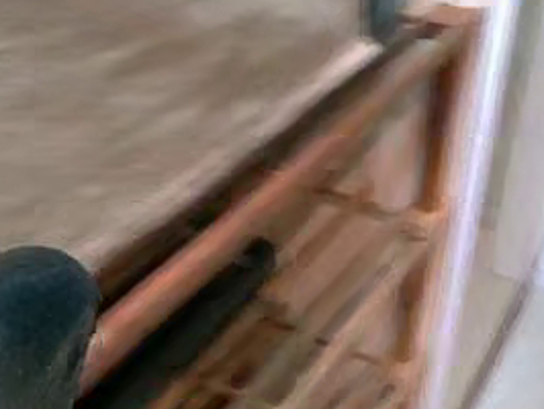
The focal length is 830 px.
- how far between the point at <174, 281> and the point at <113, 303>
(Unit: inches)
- about 1.2in
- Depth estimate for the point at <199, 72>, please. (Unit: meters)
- about 0.343m
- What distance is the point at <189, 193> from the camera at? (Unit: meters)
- about 0.364m
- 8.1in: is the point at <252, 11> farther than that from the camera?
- yes
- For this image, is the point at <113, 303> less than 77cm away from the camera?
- yes
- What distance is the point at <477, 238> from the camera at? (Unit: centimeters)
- about 78.8cm
